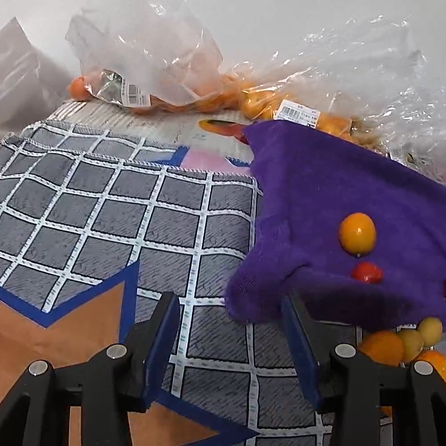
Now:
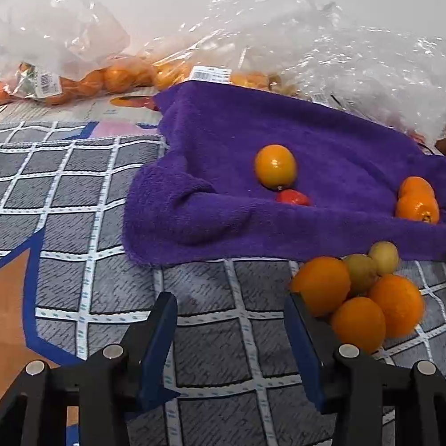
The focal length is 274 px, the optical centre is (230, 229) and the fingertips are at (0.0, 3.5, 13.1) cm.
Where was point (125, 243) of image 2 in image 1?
[228, 299]
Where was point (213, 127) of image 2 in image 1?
[302, 177]
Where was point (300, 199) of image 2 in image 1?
[376, 274]
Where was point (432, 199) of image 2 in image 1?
out of view
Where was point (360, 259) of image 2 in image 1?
[412, 335]
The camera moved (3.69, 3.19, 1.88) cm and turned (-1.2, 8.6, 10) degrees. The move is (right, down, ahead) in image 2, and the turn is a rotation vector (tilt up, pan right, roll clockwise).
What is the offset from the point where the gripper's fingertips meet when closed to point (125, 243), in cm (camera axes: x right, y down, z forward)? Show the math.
Same point in image 1: (228, 299)
Lens distortion: small
With the camera's turn undone = (228, 299) rotated by (1.2, -8.6, -10) degrees = (199, 296)
Parallax in x = 199 − 125 = 74 px
Pixels from centre = 199 − 230 = -31 px
Depth = (focal length × move right − pixels from centre × move ahead) ÷ parallax = (274 × 3.69 − (-31) × 1.88) ÷ 74 = (1011.06 − (-58.28)) ÷ 74 = 1069.34 ÷ 74 = 14.5 cm
Right of the camera ≈ -5.9 cm
Down from the camera ≈ 0.8 cm
From the fingertips = (right, down, depth) − fingertips = (-5.9, 0.8, 14.5) − (0.0, 3.5, 13.1) = (-5.9, -2.7, 1.4) cm
Would closing now pinch that exact spot? no
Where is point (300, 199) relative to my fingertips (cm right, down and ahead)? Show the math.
Same point in image 1: (376, 274)
Lens distortion: large, but it has little effect on this depth
With the camera's turn undone = (376, 274) rotated by (1.2, -8.6, -10) degrees = (331, 245)
Parallax in y = 245 − 199 = 46 px
Pixels from centre = 245 − 229 = 16 px
Depth = (focal length × move down − pixels from centre × move ahead) ÷ parallax = (274 × 3.19 − 16 × 1.88) ÷ 46 = (874.06 − 30.08) ÷ 46 = 843.98 ÷ 46 = 18.3 cm
Right of the camera ≈ 4.8 cm
Down from the camera ≈ -2.1 cm
From the fingertips = (right, down, depth) − fingertips = (4.8, -2.1, 18.3) − (0.0, 3.5, 13.1) = (4.8, -5.6, 5.2) cm
Would closing now pinch that exact spot? no
